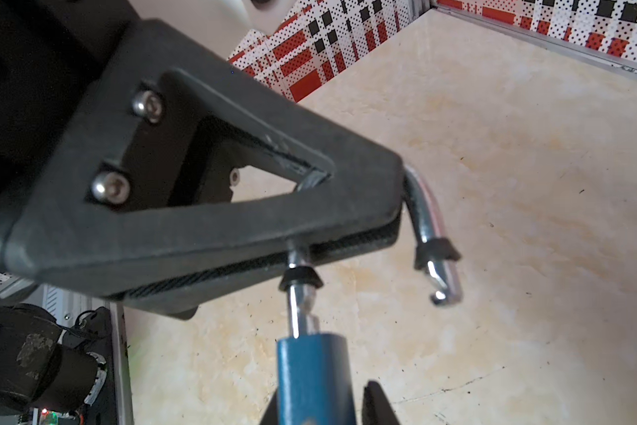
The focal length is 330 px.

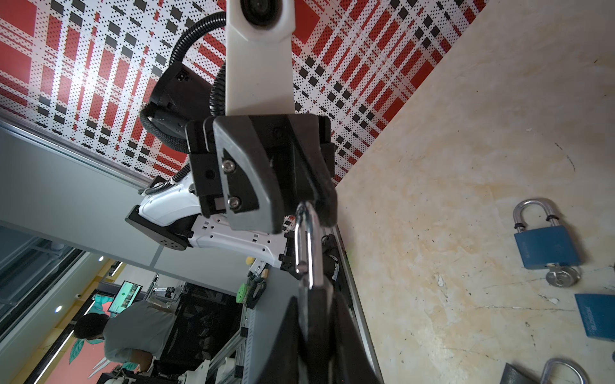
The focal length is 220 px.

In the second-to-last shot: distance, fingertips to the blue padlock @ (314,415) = 3.6 cm
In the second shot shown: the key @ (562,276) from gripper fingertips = 29.5 cm
